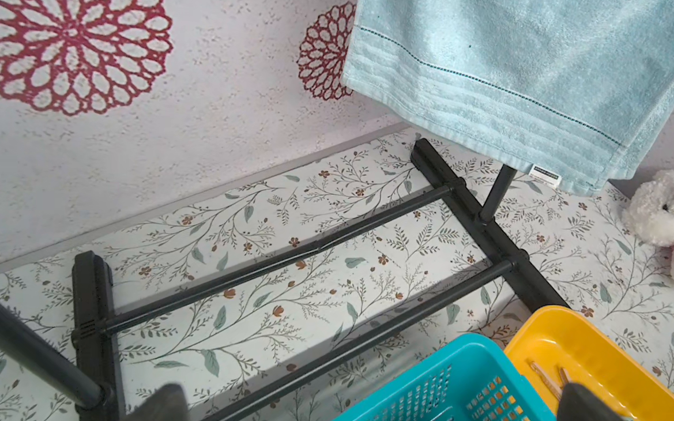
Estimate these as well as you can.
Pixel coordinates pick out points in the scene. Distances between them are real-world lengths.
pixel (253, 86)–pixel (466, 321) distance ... 46.4 centimetres
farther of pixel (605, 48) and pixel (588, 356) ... pixel (588, 356)
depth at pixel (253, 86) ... 62.1 centimetres
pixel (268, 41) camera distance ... 57.5 centimetres
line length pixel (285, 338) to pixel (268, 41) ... 39.5 centimetres
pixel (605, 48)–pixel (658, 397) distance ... 39.0 centimetres
